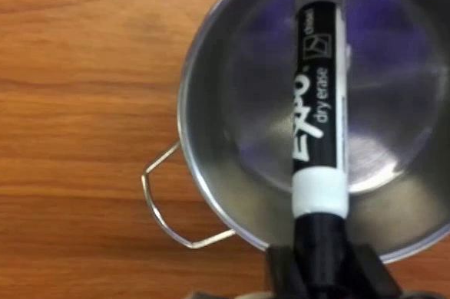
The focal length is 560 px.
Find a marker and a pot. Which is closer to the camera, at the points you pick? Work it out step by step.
Marker: pixel (319, 155), depth ~ 17.1 cm
Pot: pixel (438, 73), depth ~ 19.7 cm
Comparison: 17.1 < 19.7
Answer: marker
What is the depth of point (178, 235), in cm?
24.4
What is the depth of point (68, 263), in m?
0.254
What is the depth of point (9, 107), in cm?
23.7
